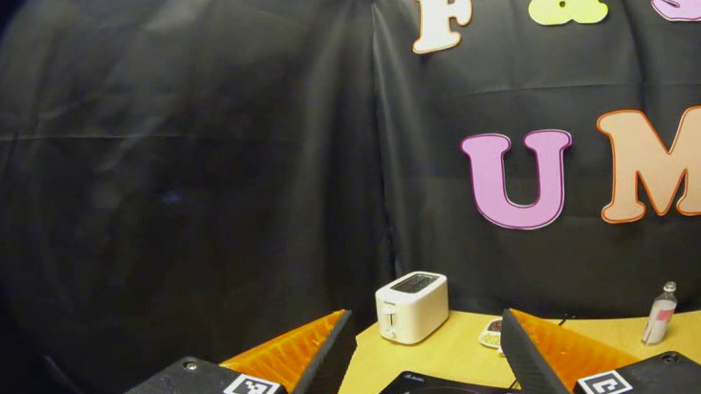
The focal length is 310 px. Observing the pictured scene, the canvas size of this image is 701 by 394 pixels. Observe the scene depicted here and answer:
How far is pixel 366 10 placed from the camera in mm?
973

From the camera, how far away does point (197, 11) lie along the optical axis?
519mm

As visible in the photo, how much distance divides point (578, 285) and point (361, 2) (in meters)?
1.298

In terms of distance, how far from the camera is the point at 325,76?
81.3 centimetres

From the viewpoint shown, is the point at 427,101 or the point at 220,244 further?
the point at 427,101

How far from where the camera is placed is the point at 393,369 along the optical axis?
0.572m

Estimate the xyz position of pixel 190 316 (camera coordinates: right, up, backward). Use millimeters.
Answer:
(-345, -275, -528)

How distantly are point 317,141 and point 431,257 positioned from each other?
0.515 m

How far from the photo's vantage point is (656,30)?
342mm

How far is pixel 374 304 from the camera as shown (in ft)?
2.977

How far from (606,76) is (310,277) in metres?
0.926

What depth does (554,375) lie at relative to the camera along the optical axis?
7.3 cm

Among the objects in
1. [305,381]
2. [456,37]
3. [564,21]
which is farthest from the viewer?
[456,37]

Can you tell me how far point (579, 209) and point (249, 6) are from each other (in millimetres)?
1011

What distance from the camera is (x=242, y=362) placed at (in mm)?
100

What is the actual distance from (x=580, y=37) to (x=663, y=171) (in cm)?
43.7

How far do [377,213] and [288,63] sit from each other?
565mm

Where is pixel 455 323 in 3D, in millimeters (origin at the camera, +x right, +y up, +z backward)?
(266, -402, -740)

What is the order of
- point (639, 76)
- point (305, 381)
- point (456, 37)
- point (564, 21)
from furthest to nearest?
point (456, 37) → point (564, 21) → point (639, 76) → point (305, 381)

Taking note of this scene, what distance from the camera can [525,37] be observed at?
60.4 cm

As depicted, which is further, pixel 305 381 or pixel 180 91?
pixel 180 91

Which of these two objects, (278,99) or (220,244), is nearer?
(220,244)

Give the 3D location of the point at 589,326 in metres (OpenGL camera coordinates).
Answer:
(0.575, -0.404, -0.540)
